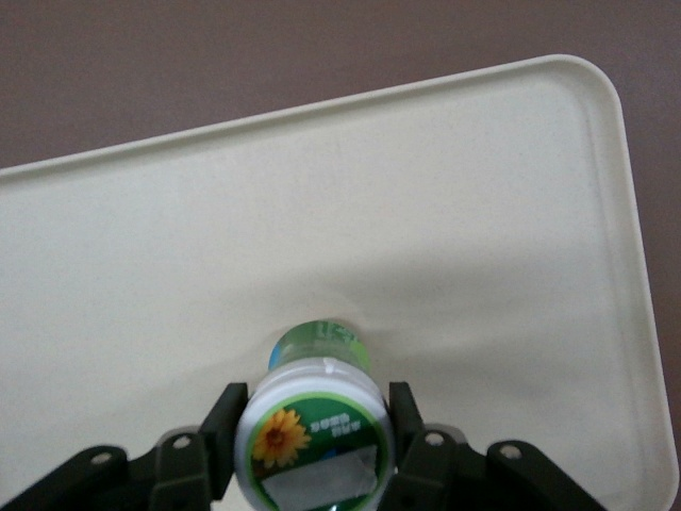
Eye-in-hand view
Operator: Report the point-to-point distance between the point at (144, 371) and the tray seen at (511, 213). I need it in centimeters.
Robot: 21.9 cm
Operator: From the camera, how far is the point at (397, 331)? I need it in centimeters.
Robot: 22.7 cm
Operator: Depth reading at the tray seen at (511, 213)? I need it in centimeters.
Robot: 22.5 cm
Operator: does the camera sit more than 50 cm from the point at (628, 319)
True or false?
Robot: false
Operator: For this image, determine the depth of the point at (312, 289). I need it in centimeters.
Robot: 22.3 cm
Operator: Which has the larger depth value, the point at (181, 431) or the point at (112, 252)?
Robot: the point at (112, 252)
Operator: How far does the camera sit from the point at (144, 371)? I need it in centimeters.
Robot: 22.2 cm
